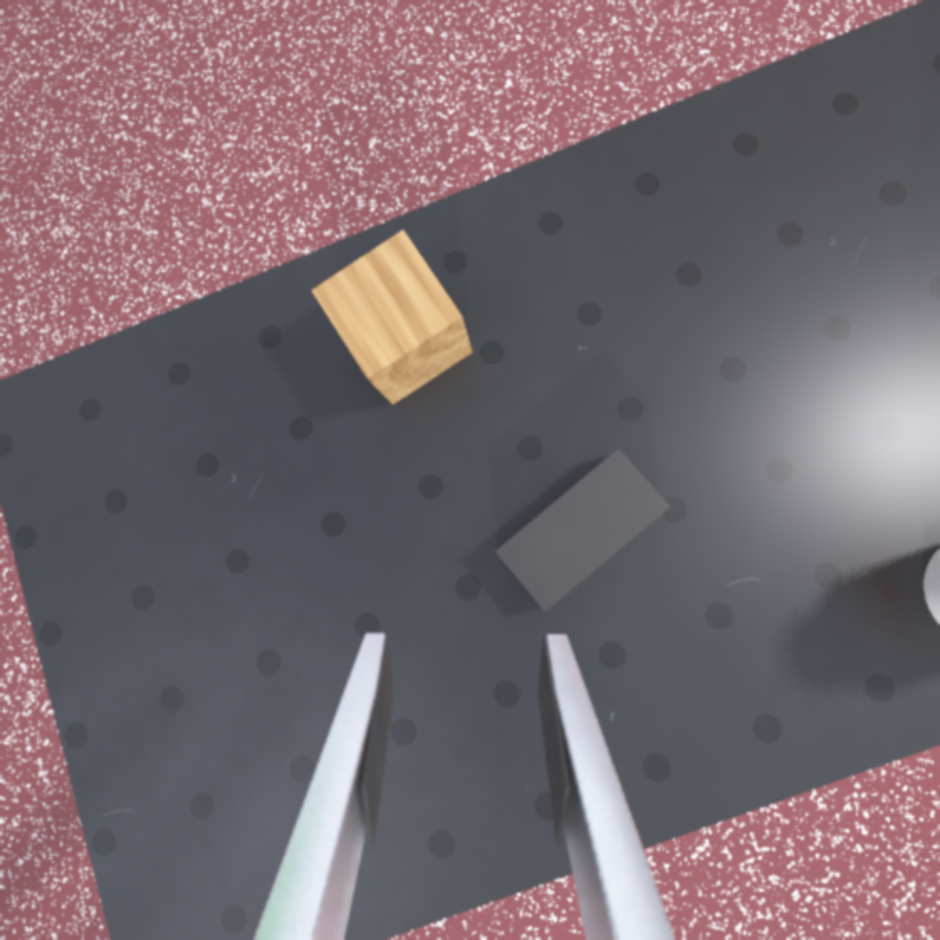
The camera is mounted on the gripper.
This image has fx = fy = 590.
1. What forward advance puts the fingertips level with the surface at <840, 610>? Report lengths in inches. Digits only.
3.5
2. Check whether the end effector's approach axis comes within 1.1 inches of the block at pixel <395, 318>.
nope
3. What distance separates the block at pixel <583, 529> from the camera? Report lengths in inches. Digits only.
9.6
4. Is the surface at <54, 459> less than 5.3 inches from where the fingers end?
nope
